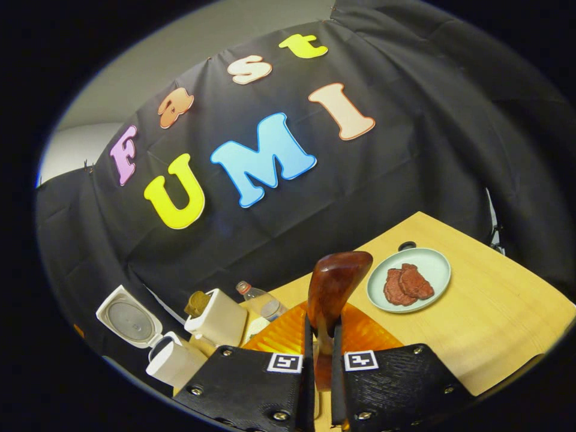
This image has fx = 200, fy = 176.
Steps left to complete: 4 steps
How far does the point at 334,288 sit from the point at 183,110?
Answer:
1.038 m
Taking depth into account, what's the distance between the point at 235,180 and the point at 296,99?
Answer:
0.455 m
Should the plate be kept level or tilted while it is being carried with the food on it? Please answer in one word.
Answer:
Level
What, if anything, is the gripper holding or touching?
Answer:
The gripper is holding a brown, glossy object that resembles a wooden handle.
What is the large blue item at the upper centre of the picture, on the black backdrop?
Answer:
A letter M
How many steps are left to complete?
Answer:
4 steps
